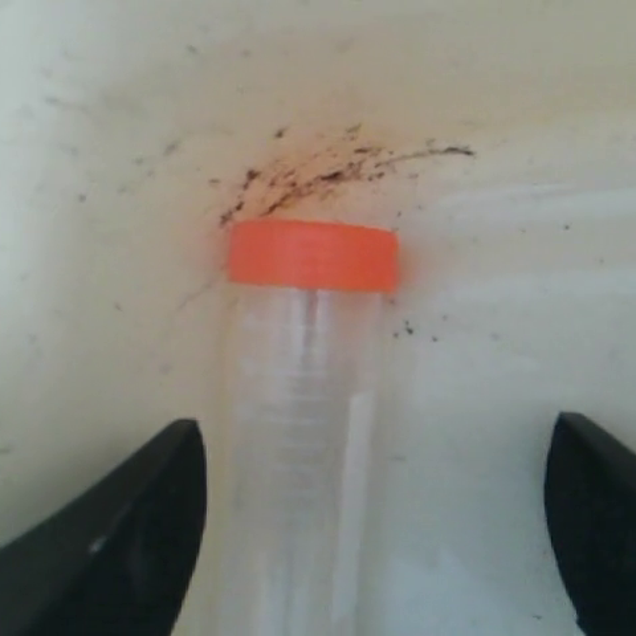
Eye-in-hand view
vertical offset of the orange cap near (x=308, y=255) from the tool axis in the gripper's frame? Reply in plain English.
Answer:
Move 3.6 cm up.
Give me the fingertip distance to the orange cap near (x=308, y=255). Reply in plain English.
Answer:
roughly 4.1 cm
